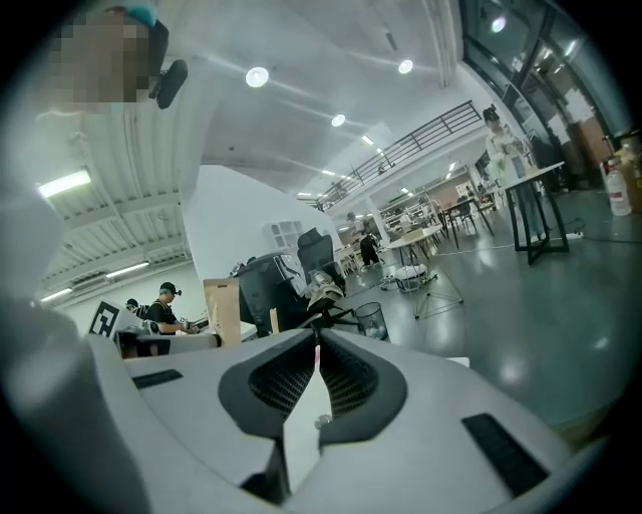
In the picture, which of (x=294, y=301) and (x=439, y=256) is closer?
(x=294, y=301)

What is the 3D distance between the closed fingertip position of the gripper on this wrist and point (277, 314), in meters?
1.611

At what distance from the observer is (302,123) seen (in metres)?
4.474

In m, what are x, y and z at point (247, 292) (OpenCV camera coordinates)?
(-0.867, 0.440, 1.721)

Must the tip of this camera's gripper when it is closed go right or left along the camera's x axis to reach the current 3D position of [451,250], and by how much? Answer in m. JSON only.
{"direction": "right", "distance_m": 2.435}

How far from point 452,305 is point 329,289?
111.6 cm

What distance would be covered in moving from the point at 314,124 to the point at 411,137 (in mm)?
3756

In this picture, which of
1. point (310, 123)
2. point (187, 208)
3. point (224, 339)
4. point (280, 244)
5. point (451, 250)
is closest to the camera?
point (224, 339)

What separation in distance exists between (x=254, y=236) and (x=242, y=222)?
38.3 cm

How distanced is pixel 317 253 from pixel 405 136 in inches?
249.42

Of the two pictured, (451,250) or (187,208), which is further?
(451,250)

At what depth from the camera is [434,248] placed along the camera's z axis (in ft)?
9.561

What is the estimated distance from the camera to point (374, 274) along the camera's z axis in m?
3.284

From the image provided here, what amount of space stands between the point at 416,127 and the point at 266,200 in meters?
6.135

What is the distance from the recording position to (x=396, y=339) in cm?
104.2

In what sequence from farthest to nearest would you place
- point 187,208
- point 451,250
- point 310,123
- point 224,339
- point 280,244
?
1. point 310,123
2. point 280,244
3. point 451,250
4. point 187,208
5. point 224,339

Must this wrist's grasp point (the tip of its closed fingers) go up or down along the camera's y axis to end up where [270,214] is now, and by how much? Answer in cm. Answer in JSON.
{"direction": "up", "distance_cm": 107.9}

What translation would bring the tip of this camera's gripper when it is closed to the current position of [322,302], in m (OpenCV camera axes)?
(0.042, 0.363, 1.223)

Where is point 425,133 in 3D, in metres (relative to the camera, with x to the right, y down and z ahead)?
(3.982, -4.591, 3.992)

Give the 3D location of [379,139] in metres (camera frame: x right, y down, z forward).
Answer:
(2.684, -5.167, 5.425)

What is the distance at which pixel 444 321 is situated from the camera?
3.026ft

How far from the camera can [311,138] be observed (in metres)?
5.199

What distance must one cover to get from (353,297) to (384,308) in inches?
34.20

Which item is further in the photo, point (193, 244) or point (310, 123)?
point (310, 123)

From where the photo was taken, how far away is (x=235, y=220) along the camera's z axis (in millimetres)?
2741

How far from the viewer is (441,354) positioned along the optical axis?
0.678m

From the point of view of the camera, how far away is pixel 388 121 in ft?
15.096
